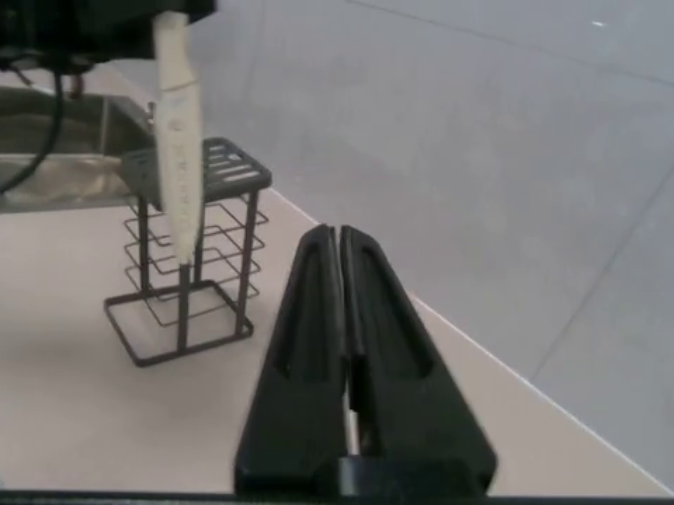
closer one (point column 657, row 446, point column 497, row 341):
Point column 657, row 446
point column 90, row 340 distance to camera:
20.4 in
lens-to-point column 305, row 215 distance:
35.8 in
